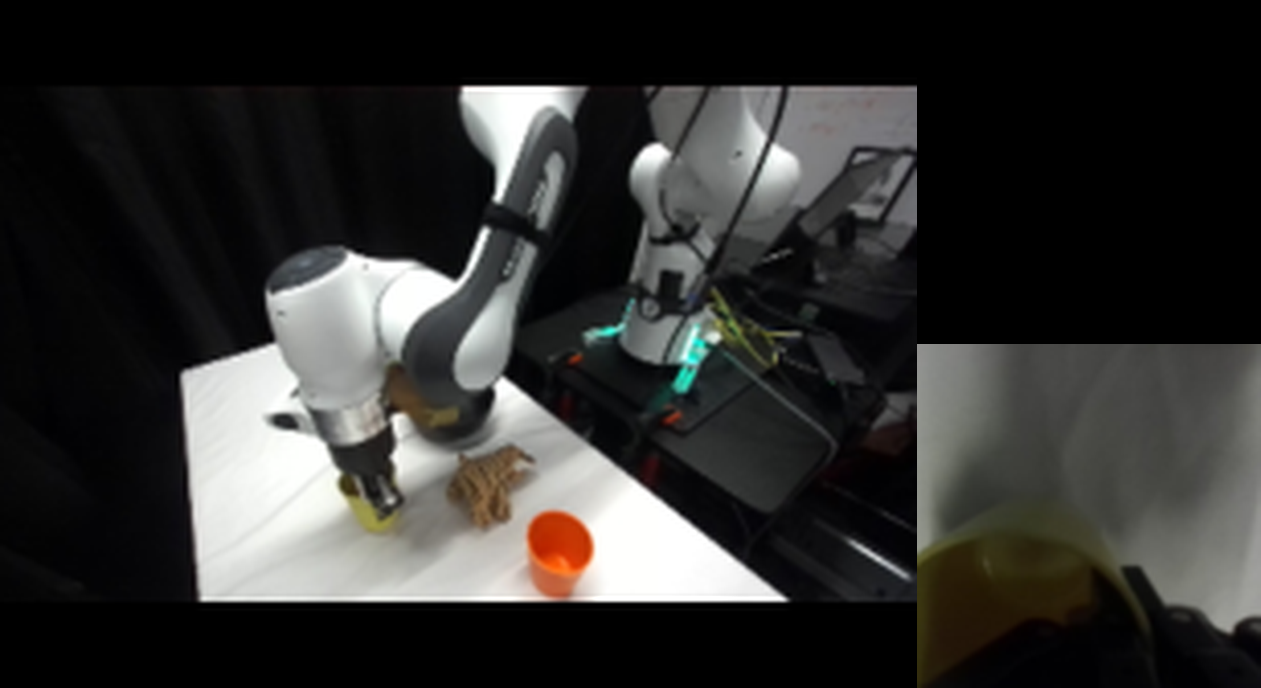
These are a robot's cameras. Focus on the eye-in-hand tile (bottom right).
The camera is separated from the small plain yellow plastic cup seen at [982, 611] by 7 inches.
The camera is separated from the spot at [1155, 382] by 8 inches.
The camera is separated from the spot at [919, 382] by 7 inches.
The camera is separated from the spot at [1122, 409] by 8 inches.
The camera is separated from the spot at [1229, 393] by 8 inches.
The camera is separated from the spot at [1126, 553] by 9 inches.
